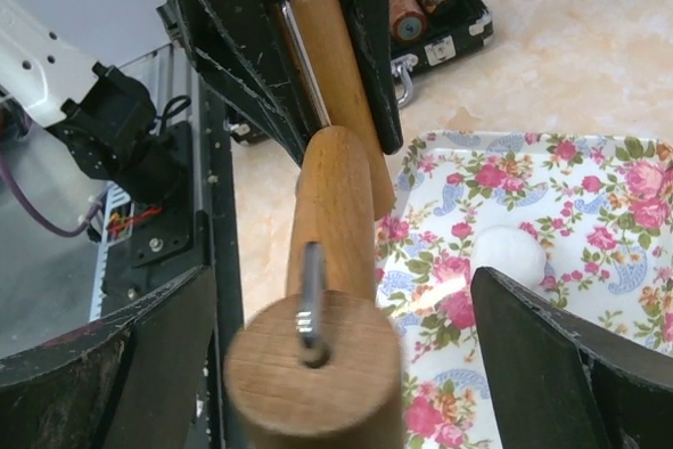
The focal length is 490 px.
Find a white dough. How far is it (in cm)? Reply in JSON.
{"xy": [508, 252], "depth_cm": 35.1}
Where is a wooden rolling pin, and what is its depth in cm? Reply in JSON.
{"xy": [318, 10], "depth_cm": 17.5}
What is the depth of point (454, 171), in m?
0.44
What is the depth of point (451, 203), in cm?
41.9
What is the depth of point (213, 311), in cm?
14.7
